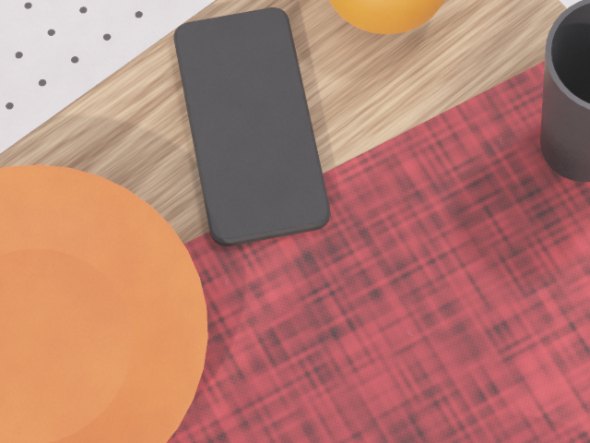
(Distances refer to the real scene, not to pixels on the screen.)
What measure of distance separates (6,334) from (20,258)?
0.045 metres

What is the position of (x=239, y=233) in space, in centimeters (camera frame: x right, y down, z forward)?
(-3.1, 0.6, 93.9)

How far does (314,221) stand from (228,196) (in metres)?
0.052

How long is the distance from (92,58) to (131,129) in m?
0.926

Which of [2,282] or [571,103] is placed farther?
[2,282]

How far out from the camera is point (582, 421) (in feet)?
2.964

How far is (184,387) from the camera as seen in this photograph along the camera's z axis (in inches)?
35.11

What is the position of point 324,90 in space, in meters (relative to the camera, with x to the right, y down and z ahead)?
(0.017, -0.077, 0.982)

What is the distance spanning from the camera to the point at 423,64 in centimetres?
98.8

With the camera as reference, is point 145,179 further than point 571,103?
Yes

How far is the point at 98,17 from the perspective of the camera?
190.1 centimetres

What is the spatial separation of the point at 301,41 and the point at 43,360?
24.5 centimetres

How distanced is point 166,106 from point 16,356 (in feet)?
0.568

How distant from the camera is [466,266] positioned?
938mm

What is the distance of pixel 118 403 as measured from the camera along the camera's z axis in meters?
0.905

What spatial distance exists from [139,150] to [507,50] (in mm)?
226

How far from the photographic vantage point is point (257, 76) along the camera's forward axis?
38.44 inches

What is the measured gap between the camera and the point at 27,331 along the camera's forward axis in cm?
92.4

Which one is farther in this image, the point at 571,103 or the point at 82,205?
the point at 82,205

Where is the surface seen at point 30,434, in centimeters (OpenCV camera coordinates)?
(-14.3, 11.5, 90.2)

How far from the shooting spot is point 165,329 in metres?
0.914
